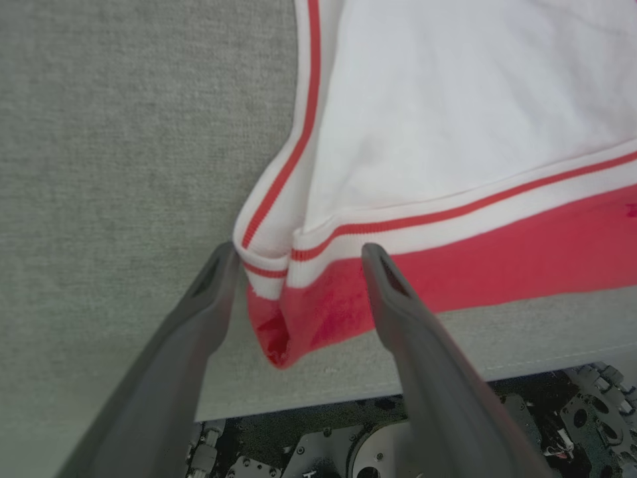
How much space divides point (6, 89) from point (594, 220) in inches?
9.63

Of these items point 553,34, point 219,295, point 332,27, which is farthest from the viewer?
point 553,34

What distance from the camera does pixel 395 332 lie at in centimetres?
7.9

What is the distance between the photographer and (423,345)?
0.230 ft

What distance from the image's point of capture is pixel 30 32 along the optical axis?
0.091m

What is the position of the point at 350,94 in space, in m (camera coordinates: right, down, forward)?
(0.011, -0.049, 0.108)

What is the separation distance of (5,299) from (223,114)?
9.4 cm

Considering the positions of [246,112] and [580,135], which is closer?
[246,112]

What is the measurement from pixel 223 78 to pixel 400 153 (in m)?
0.067

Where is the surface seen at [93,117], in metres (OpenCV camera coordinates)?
(-0.070, -0.038, 0.097)

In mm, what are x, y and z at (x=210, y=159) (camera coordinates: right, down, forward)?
(-36, -26, 107)

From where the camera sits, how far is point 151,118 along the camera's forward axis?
0.101 m

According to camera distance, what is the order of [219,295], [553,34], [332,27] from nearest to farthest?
1. [219,295]
2. [332,27]
3. [553,34]

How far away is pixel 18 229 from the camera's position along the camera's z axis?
0.098 m

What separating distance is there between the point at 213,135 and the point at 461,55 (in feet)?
0.312

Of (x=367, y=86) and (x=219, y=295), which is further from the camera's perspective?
(x=367, y=86)

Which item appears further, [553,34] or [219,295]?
[553,34]

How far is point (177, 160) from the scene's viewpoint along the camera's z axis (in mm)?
105

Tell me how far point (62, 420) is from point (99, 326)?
0.039 meters

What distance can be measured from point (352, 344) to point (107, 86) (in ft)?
0.441

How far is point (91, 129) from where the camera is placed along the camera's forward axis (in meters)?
0.098

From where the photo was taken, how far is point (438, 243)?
0.138 meters

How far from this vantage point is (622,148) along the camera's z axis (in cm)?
14.9
